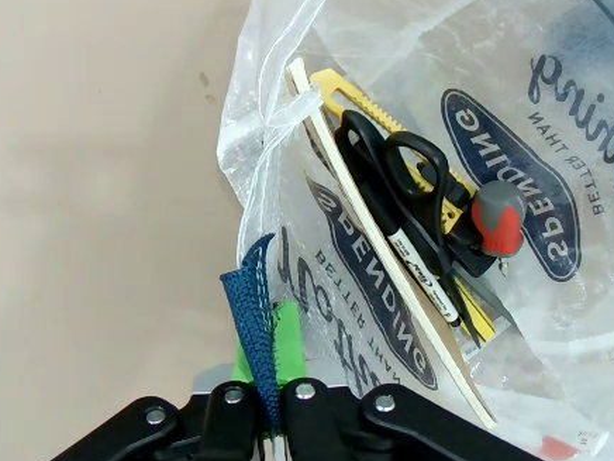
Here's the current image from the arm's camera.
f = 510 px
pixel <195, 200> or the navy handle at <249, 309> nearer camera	navy handle at <249, 309>
